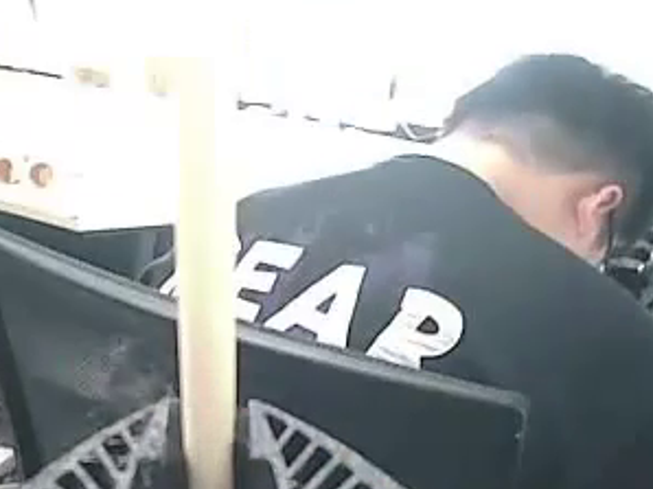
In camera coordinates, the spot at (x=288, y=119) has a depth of two hundred forty-eight centimetres.
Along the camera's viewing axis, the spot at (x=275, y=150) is two hundred fifty-two centimetres out.
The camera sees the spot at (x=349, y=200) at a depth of seventy-eight centimetres.
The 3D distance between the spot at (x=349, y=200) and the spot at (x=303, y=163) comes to one hundred seventy-two centimetres.
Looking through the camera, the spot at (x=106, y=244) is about two hundred thirty-seven centimetres away.
